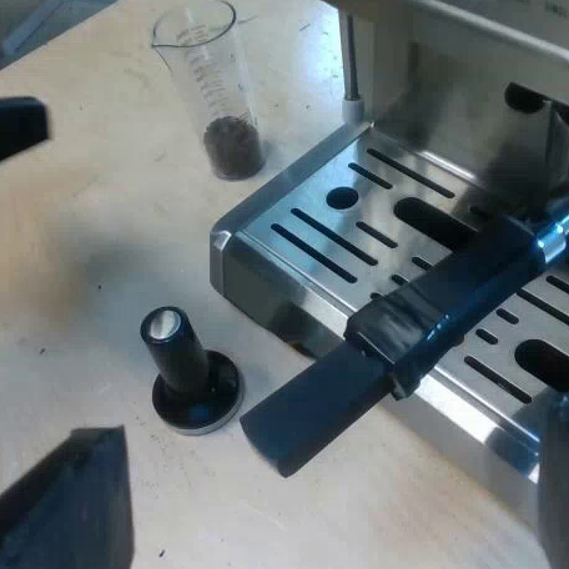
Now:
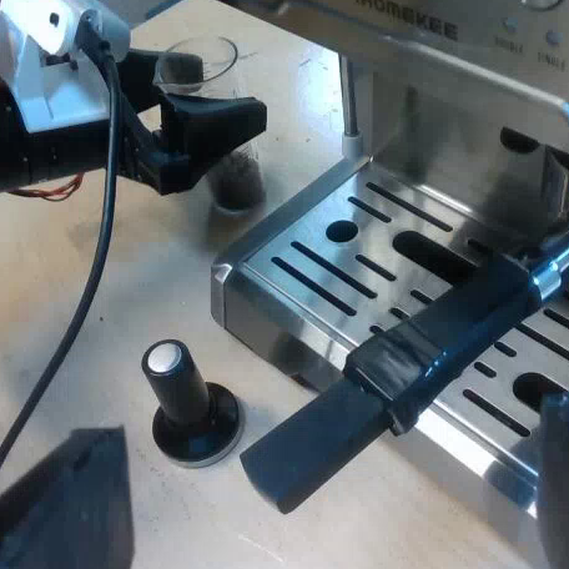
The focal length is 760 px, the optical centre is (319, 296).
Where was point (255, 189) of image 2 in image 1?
[254, 156]
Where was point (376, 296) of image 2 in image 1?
[377, 263]
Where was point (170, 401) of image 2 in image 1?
[169, 368]
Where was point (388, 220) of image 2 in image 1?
[389, 186]
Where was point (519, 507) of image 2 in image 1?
[520, 473]
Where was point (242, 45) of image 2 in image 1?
[241, 9]
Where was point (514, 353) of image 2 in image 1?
[516, 320]
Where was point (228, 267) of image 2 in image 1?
[227, 234]
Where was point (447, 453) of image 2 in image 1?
[448, 420]
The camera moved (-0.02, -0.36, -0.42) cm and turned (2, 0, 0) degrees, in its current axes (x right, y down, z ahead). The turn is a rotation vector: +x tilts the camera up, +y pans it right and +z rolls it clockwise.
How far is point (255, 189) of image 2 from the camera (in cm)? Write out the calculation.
Same point in image 1: (254, 156)
Lens distortion: small
With the camera's turn undone = (254, 156) rotated by (-2, 0, 0) degrees = (254, 183)
Disparity in y = 183 - 189 = -6 px, too small to triangulate
Estimated depth ≈ 54.4 cm
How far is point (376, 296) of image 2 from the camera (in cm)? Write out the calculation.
Same point in image 1: (377, 263)
Lens distortion: small
With the camera's turn undone = (377, 263) rotated by (-2, 0, 0) degrees = (377, 290)
Disparity in y = 290 - 296 = -6 px, too small to triangulate
Estimated depth ≈ 40.8 cm
